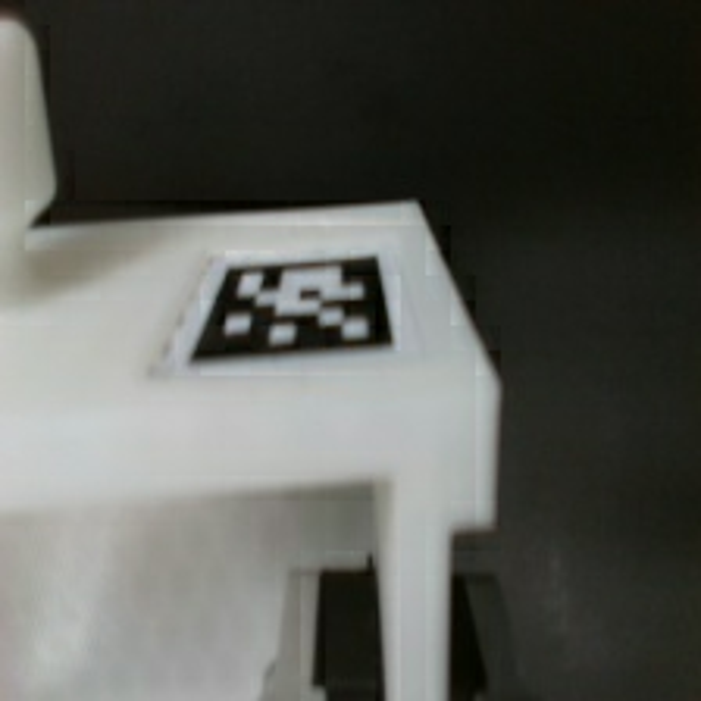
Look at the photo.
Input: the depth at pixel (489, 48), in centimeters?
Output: 9 centimeters
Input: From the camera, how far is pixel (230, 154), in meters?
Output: 0.09 meters
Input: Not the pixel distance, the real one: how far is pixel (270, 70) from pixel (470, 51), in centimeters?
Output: 4 centimeters
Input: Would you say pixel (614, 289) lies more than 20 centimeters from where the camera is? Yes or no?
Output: no
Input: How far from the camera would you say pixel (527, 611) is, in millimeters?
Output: 113 millimeters
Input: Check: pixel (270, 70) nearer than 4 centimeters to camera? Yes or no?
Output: no
